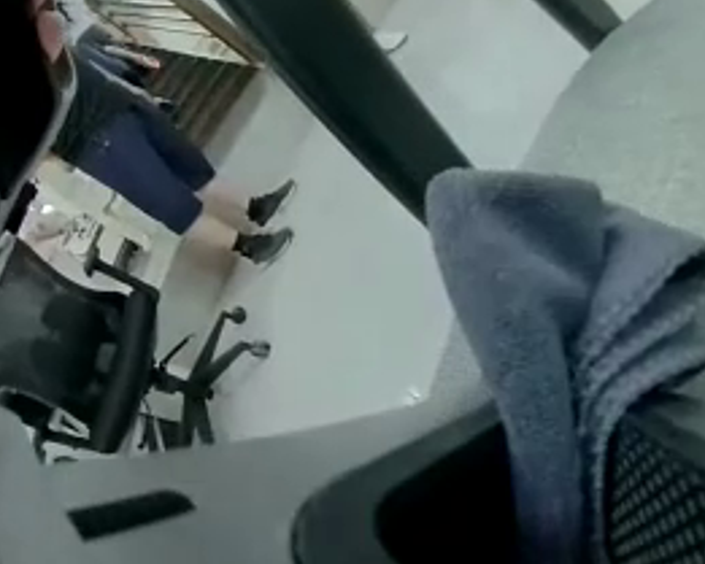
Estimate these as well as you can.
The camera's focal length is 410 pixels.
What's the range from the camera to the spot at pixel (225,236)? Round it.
76 inches
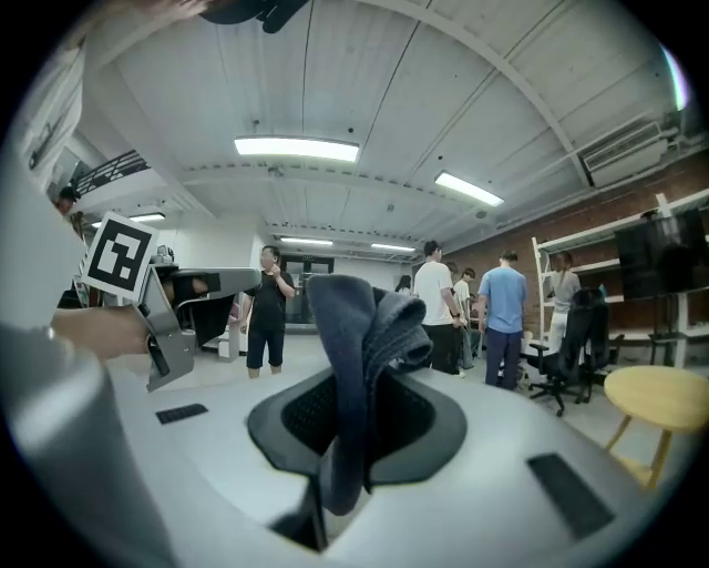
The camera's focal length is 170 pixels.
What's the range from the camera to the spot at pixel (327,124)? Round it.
55 inches
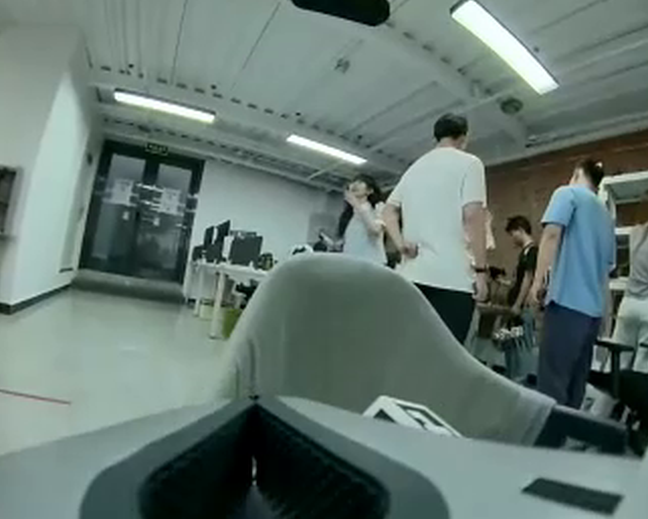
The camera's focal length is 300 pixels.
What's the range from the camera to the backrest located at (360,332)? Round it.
17 inches
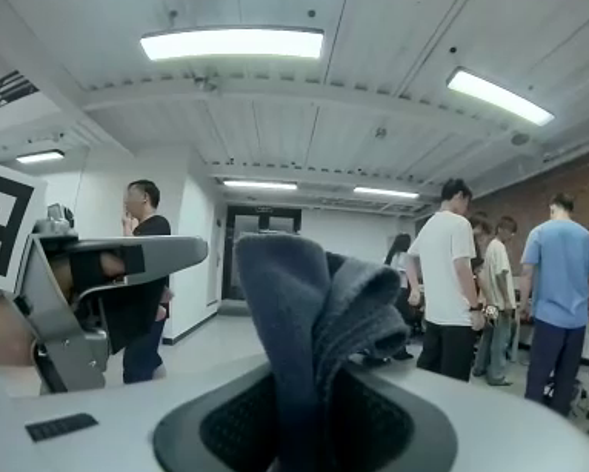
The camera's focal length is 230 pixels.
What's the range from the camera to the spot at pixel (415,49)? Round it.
58 inches
